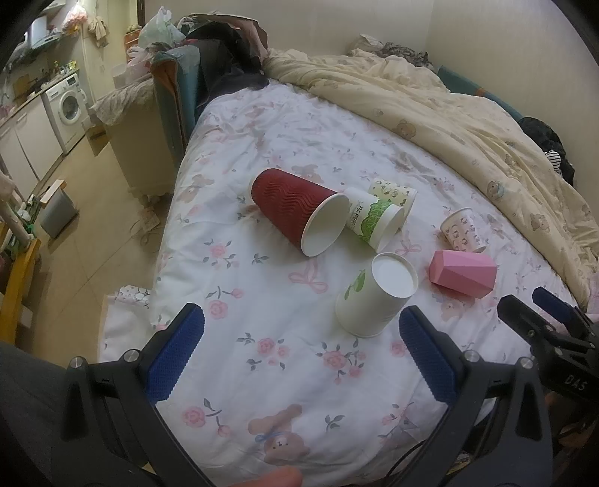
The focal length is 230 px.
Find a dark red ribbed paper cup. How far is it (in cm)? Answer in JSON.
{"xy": [309, 212], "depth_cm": 24.8}
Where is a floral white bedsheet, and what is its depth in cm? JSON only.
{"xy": [275, 386], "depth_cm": 18.7}
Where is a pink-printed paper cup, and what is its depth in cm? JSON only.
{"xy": [460, 230], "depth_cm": 30.7}
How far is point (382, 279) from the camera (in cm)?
20.0
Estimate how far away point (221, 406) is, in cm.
15.9
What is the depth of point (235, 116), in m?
0.504
